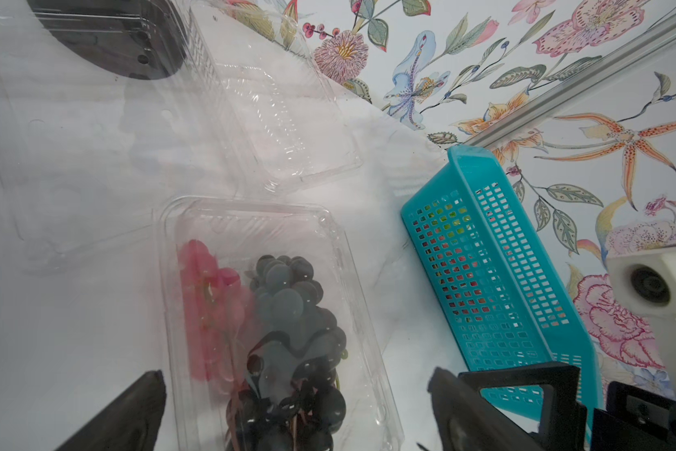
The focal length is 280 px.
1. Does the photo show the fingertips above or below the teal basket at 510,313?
below
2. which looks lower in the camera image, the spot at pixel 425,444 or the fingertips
the spot at pixel 425,444
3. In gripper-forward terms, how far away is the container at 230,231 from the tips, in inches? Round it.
5in
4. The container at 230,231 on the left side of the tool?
yes
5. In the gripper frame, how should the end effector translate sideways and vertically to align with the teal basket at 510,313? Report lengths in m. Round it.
right 0.24m, down 0.13m
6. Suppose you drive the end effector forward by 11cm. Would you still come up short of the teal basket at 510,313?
yes
